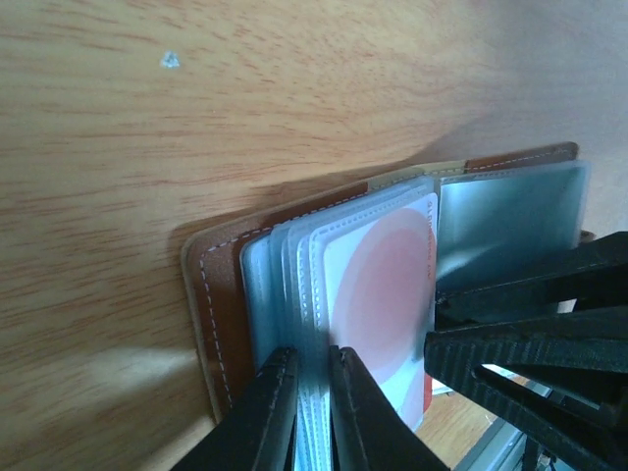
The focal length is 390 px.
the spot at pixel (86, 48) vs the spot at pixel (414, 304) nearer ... spot at pixel (86, 48)
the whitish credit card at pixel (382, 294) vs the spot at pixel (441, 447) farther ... spot at pixel (441, 447)
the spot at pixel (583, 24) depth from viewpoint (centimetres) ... 22.2
